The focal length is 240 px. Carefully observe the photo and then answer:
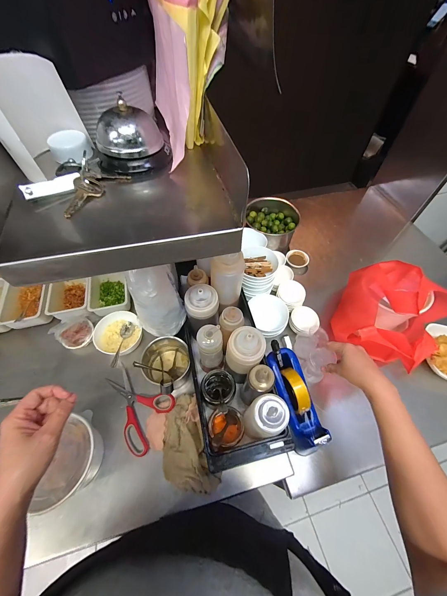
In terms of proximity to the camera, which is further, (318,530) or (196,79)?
(318,530)

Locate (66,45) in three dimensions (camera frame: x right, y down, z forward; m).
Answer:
(-0.137, -0.220, 0.207)

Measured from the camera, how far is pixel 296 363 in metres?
0.51

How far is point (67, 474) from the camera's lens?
0.38m

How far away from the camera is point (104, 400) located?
51.3cm

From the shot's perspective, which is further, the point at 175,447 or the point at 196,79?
the point at 175,447

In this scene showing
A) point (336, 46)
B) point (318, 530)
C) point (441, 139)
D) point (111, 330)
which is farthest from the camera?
point (336, 46)

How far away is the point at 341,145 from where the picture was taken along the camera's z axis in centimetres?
217.3

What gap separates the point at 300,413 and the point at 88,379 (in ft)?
1.53

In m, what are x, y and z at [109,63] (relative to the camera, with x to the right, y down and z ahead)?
(-0.117, -0.241, 0.245)

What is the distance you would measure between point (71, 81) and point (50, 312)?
0.47 m

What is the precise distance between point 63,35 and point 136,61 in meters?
0.09

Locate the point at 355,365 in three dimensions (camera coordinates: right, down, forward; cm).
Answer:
(22.9, 11.6, 41.2)

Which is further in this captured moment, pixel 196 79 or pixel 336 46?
pixel 336 46

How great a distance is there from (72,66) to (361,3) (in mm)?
2457

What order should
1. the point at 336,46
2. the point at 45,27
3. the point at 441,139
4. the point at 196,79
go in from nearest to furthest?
the point at 45,27 → the point at 196,79 → the point at 441,139 → the point at 336,46

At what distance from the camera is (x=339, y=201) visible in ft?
3.40

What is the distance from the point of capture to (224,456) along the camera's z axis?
1.286 feet

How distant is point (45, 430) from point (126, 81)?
1.376 feet

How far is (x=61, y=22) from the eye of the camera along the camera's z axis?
0.20 metres

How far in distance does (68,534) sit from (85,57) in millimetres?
655

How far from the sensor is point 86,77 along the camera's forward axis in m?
0.23

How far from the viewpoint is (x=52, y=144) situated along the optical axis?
0.25 meters
